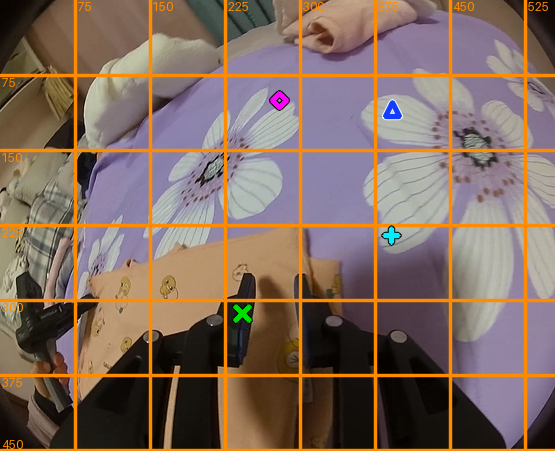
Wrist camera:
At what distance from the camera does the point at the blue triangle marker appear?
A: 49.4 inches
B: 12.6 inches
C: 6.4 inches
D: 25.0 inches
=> C: 6.4 inches
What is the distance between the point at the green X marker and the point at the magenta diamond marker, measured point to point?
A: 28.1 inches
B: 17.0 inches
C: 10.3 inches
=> C: 10.3 inches
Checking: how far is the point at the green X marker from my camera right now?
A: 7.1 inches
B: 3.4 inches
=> B: 3.4 inches
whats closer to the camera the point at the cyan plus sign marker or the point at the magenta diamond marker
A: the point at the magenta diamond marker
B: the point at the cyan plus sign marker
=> B: the point at the cyan plus sign marker
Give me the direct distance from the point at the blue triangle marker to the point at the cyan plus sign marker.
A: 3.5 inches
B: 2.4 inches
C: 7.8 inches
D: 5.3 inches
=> D: 5.3 inches
